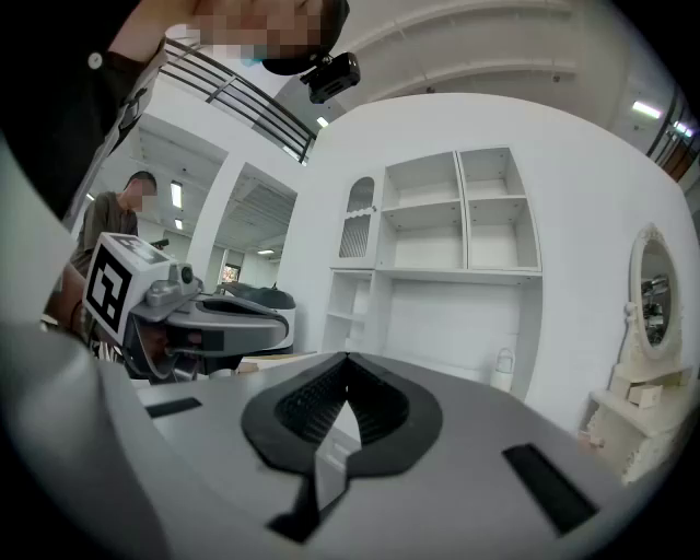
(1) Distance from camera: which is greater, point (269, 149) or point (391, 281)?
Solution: point (269, 149)
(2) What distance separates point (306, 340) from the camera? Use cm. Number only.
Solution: 132.0
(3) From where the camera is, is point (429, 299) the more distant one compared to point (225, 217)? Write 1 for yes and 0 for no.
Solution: 0
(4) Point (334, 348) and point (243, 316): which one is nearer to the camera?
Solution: point (243, 316)
